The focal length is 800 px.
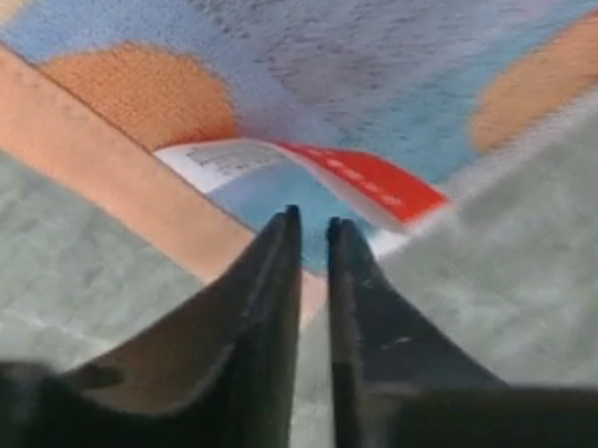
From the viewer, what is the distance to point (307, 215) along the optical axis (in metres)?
0.170

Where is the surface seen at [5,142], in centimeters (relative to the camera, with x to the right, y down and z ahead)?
(-5.2, -1.5, 14.4)

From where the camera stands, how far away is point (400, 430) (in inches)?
1.32

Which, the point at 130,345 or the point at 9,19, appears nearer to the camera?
the point at 130,345

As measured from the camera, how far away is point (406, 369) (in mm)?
80

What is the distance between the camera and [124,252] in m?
0.171

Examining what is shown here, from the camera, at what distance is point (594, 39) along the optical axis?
154mm

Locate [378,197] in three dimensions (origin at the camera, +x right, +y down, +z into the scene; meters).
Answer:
(0.017, -0.006, 0.170)

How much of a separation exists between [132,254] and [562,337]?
13.4cm

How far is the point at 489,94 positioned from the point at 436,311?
72 mm

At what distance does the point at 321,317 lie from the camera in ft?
0.319

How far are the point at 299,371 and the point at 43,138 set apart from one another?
8.5 cm

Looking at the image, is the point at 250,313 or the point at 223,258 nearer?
the point at 250,313

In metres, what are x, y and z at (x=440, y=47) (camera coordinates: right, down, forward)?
(0.027, -0.034, 0.148)

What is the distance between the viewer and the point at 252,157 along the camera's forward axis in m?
0.157

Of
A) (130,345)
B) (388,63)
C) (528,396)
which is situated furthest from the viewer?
(388,63)

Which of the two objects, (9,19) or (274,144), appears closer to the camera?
(9,19)

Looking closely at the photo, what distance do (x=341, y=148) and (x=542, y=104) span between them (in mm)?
44

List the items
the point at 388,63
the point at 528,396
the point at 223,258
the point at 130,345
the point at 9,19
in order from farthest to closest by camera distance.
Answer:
1. the point at 223,258
2. the point at 388,63
3. the point at 9,19
4. the point at 130,345
5. the point at 528,396

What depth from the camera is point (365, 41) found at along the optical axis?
0.143m

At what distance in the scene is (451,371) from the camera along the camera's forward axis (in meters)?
0.080
